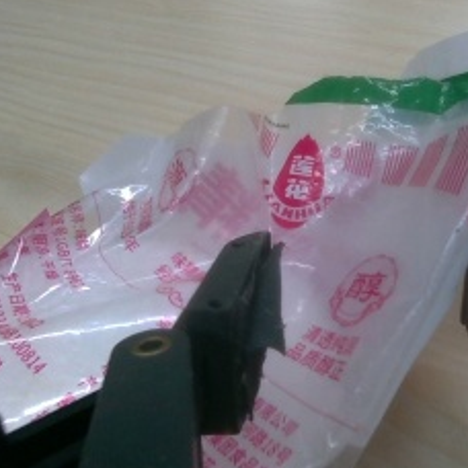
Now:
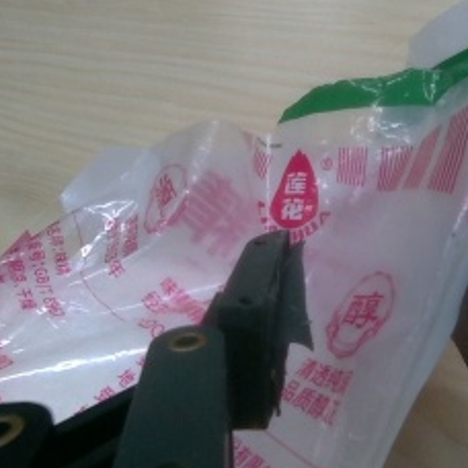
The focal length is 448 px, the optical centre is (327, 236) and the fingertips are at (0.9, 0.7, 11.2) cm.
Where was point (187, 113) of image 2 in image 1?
[190, 106]
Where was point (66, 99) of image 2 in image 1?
[68, 85]
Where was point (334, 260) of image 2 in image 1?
[337, 241]
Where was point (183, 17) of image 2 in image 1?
[185, 13]
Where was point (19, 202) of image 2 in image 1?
[22, 182]
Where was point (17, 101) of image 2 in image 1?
[18, 85]
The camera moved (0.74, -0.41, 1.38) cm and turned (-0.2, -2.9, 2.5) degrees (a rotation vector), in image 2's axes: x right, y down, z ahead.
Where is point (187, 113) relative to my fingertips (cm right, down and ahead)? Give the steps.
In image 1: (190, 106)
Lens distortion: small
With the camera's turn undone = (190, 106) rotated by (0.2, 2.9, -2.5) degrees = (209, 112)
Shift in x = 209 - 187 = 22 px
Pixels from centre = 209 - 327 = -118 px
Depth = (focal length × move right - pixels from centre × move ahead) / shift = (448 × 0.74 - (-118) × 1.38) / 22 = (331.52 - (-162.84)) / 22 = 494.36 / 22 = 22.5 cm
Right of the camera = (x - centre x) × depth / focal length = (187 - 327) × 22.5 / 448 = -7.0 cm
Down from the camera = (y - centre y) × depth / focal length = (113 - 236) × 22.5 / 448 = -6.2 cm
Offset = (right, down, depth) - fingertips = (-7.0, -6.2, 22.5) - (0.9, 0.7, 11.2) = (-7.9, -6.9, 11.3) cm
Would the fingertips close on that exact spot? no
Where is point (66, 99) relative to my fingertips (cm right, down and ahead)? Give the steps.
In image 1: (68, 85)
Lens distortion: small
With the camera's turn undone = (68, 85) rotated by (0.2, 2.9, -2.5) degrees = (91, 98)
Shift in x = 91 - 66 = 25 px
Pixels from centre = 91 - 327 = -236 px
Depth = (focal length × move right - pixels from centre × move ahead) / shift = (448 × 0.74 - (-236) × 1.38) / 25 = (331.52 - (-325.68)) / 25 = 657.2 / 25 = 26.3 cm
Right of the camera ≈ -15.5 cm
Down from the camera ≈ -8.1 cm
Offset = (right, down, depth) - fingertips = (-15.5, -8.1, 26.3) - (0.9, 0.7, 11.2) = (-16.4, -8.8, 15.1) cm
Would the fingertips close on that exact spot? no
